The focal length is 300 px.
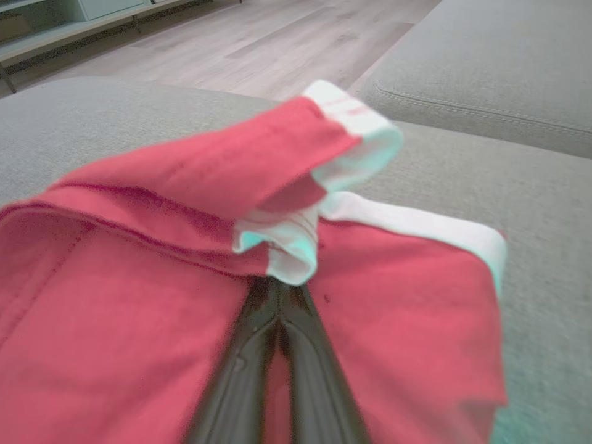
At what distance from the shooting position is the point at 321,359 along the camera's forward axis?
6.3 centimetres

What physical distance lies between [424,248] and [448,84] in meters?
0.359

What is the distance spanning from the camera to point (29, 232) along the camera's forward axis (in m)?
0.074

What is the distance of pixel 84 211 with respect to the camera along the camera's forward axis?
0.234 ft

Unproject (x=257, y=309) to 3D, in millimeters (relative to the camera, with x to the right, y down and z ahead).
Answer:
(-10, 23, 79)

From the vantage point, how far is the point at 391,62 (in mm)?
449

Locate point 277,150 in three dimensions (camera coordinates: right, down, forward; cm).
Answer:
(-0.4, -1.6, 7.1)

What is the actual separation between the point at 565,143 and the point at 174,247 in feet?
1.342

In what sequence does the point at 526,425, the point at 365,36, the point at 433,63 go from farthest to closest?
1. the point at 365,36
2. the point at 433,63
3. the point at 526,425

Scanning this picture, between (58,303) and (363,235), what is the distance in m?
0.090

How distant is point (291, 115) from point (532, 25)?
0.577 m

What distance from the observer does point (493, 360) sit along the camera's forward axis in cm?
7.8

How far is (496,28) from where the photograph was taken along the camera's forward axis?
1.529 ft

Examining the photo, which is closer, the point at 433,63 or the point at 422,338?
the point at 422,338

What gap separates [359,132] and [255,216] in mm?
32

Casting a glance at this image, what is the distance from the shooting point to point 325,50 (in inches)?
61.79

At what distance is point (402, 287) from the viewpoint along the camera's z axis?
9.1 cm

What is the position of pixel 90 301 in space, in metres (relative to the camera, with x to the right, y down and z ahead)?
(-0.051, 0.019, 0.070)

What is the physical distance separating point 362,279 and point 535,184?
0.507 feet

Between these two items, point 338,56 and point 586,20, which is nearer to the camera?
point 586,20

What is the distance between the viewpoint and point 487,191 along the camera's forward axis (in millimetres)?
177

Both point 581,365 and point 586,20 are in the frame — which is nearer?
point 581,365

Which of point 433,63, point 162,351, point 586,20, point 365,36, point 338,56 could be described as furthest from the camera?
point 365,36
